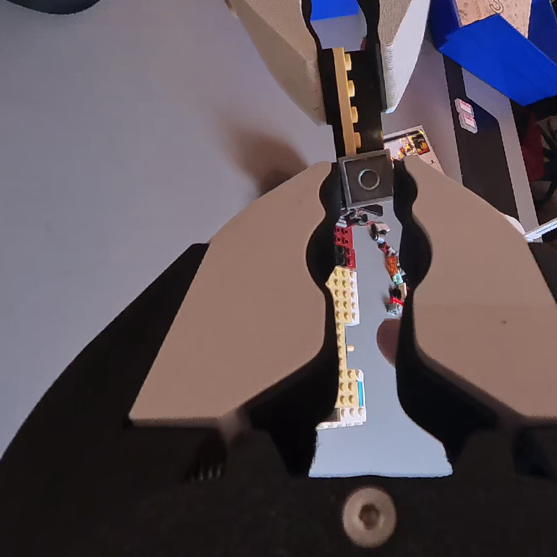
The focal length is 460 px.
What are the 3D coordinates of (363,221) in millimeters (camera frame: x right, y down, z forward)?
(72, -49, 375)

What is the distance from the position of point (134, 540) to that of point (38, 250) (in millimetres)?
234

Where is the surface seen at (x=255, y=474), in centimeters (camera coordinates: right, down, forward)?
(-0.2, 2.3, 6.3)

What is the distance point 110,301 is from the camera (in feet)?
0.908

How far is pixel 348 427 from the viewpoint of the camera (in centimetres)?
34.8

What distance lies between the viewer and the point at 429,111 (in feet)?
1.732

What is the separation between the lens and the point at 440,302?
3.11 inches

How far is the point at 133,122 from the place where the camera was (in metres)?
0.305

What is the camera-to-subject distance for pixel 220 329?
0.082 m

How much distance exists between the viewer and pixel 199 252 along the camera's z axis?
9.8cm

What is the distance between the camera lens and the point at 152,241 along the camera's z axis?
0.297 m

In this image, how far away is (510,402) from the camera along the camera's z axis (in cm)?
6.4

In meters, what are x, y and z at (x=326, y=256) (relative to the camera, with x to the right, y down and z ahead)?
(0.011, -0.005, 0.102)
